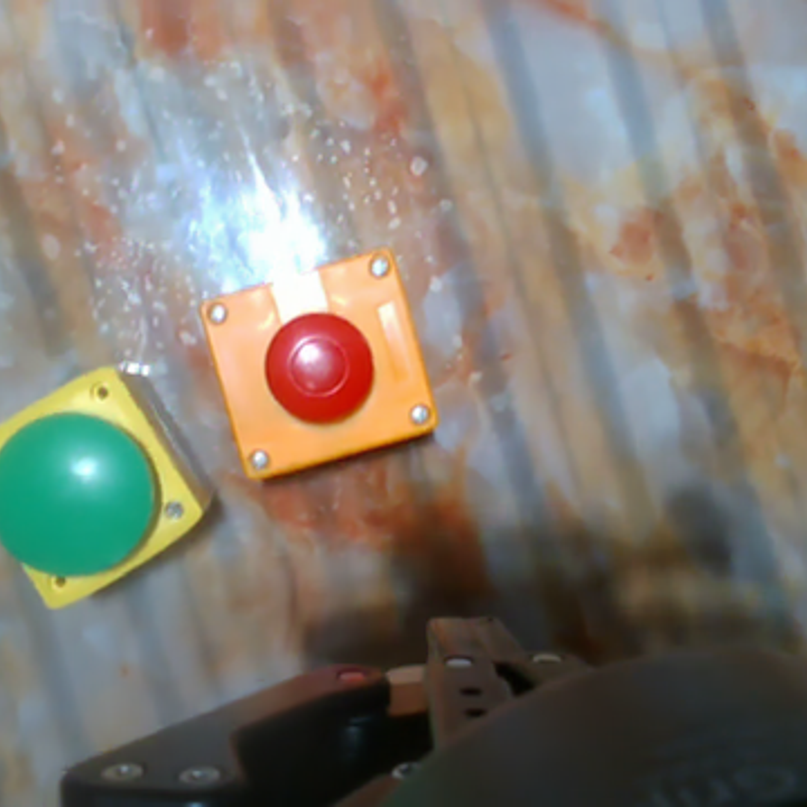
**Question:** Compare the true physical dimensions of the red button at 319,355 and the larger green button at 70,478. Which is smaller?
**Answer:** red button

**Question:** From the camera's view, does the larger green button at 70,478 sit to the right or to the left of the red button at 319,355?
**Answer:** left

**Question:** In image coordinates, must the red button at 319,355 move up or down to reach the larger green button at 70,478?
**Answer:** down

